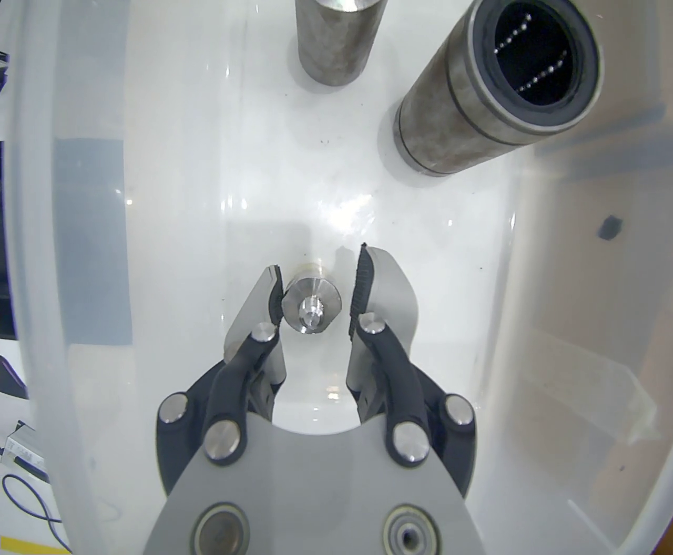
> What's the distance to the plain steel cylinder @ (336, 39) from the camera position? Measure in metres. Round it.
Roughly 0.10 m from the viewpoint.
